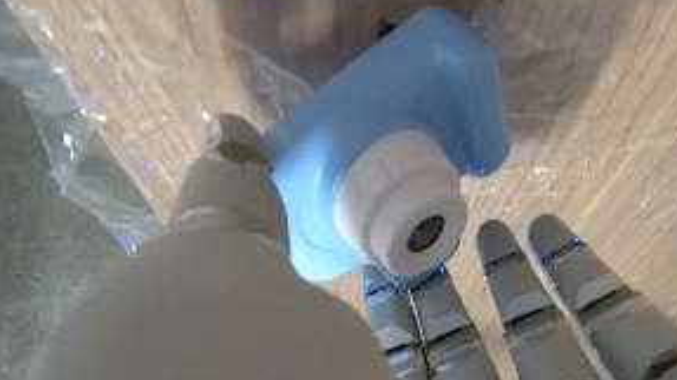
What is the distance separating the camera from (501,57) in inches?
7.07

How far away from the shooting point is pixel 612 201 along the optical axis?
0.874ft

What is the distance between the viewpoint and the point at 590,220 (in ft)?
0.928

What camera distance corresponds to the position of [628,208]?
275mm

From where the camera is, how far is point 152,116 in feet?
0.631

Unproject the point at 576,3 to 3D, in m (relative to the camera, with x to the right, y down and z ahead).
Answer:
(0.073, -0.051, 0.164)

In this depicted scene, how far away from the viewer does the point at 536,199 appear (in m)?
0.258

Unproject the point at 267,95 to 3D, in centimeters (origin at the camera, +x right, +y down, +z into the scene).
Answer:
(-2.2, -2.7, 18.8)

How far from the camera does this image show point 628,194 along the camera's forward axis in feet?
0.857

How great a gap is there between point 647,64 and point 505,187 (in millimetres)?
78

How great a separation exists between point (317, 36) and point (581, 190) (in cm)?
15.8

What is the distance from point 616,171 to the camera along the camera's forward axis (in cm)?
24.3

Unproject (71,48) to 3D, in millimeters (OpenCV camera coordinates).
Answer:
(-74, -35, 168)

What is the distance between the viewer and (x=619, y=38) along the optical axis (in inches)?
6.90

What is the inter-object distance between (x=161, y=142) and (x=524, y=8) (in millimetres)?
131

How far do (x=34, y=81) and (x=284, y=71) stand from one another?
74 mm

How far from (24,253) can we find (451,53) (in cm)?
99.2

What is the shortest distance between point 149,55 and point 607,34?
143mm
